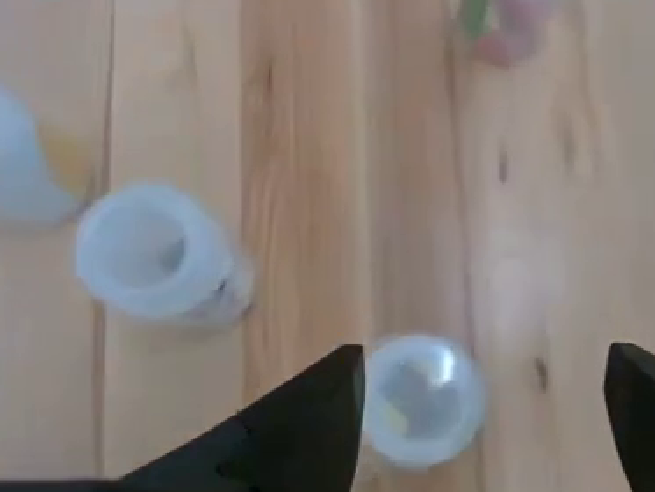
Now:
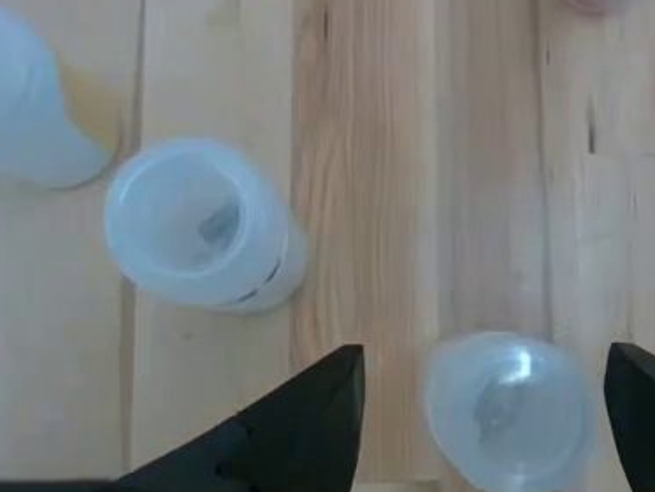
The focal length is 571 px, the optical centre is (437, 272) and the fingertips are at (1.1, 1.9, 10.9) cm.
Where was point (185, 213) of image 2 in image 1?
[144, 245]
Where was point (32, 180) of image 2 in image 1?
[15, 219]
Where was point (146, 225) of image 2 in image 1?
[112, 255]
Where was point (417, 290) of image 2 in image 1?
[353, 305]
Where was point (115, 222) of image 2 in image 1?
[84, 254]
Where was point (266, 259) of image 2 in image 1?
[212, 280]
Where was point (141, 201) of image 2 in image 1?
[108, 236]
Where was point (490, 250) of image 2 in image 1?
[417, 267]
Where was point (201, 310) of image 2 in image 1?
[164, 330]
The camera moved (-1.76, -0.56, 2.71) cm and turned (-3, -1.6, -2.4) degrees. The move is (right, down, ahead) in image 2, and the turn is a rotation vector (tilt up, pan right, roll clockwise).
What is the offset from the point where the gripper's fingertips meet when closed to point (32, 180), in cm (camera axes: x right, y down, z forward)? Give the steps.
Same point in image 1: (15, 219)
Lens distortion: small
Without the rotation = (15, 219) rotated by (3, 1.6, 2.4) degrees = (39, 173)
Shift in x = 39 − 32 = 7 px, too small to triangulate
Depth ≈ 15.4 cm
Right of the camera ≈ -11.1 cm
Down from the camera ≈ -2.5 cm
Offset = (right, down, depth) − fingertips = (-11.1, -2.5, 15.4) − (1.1, 1.9, 10.9) = (-12.2, -4.4, 4.5) cm
If I closed now, would that point be between the fingertips? no
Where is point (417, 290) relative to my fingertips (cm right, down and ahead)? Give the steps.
Same point in image 1: (353, 305)
Lens distortion: small
Without the rotation = (353, 305) rotated by (3, 1.6, 2.4) degrees = (369, 272)
Shift in x = 369 − 417 = -48 px
Pixels from centre = 369 − 437 = -68 px
Depth = (focal length × move right − pixels from centre × move ahead) ÷ shift = (571 × (-1.76) − (-68) × 2.71) ÷ (-48) = (-1004.96 − (-184.28)) ÷ (-48) = -820.68 ÷ (-48) = 17.1 cm
Right of the camera = (x − centre x) × depth ÷ focal length = (417 − 437) × 17.1 ÷ 571 = -0.6 cm
Down from the camera = (y − centre y) × depth ÷ focal length = (290 − 272) × 17.1 ÷ 571 = 0.5 cm
Offset = (right, down, depth) − fingertips = (-0.6, 0.5, 17.1) − (1.1, 1.9, 10.9) = (-1.7, -1.4, 6.2) cm
If I closed now, would that point be between the fingertips? no
